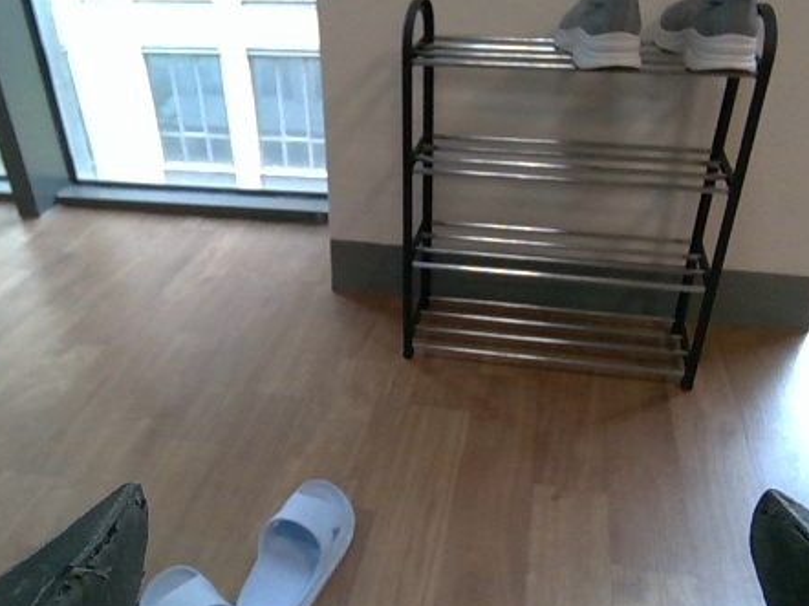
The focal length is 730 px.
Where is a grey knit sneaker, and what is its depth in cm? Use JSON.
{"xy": [599, 30], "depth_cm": 89.7}
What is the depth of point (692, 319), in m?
1.255
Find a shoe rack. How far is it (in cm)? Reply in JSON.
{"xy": [436, 295], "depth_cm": 133.6}
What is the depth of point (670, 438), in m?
0.990
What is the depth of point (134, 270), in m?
1.427
